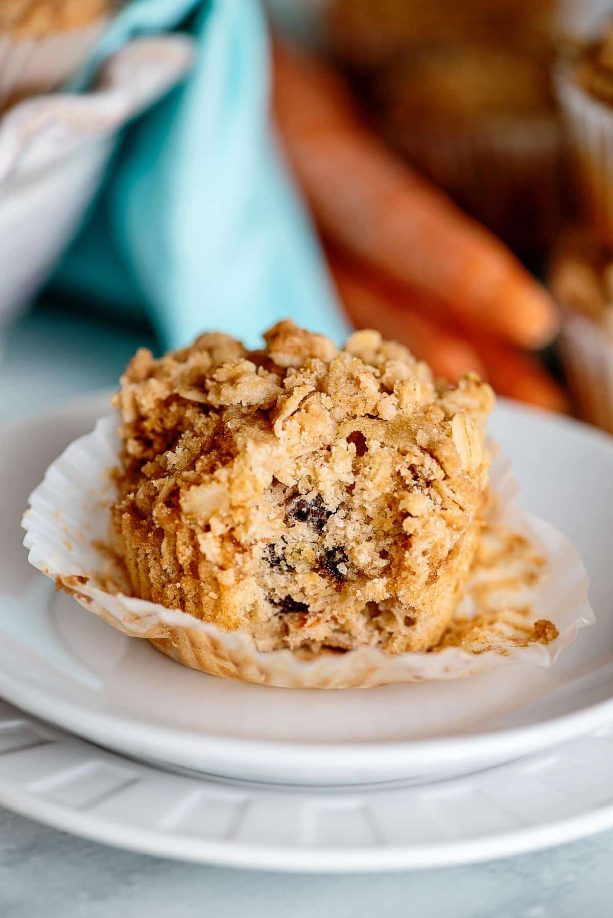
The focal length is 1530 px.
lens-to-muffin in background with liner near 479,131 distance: 0.511 m.
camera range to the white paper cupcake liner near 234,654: 0.258 m.
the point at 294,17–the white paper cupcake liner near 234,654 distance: 0.424 m.
